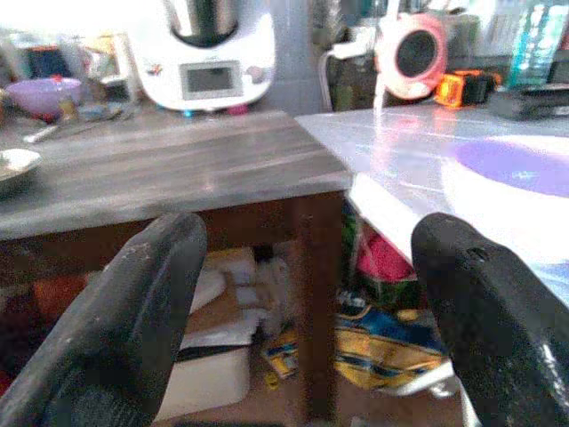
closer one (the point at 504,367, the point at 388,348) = The point at 504,367.
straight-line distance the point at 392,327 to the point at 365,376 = 12.6 centimetres.
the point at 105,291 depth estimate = 6.2 centimetres.
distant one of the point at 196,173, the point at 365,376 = The point at 365,376.
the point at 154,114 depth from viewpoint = 72.8 centimetres.
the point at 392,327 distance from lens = 81.7 centimetres.
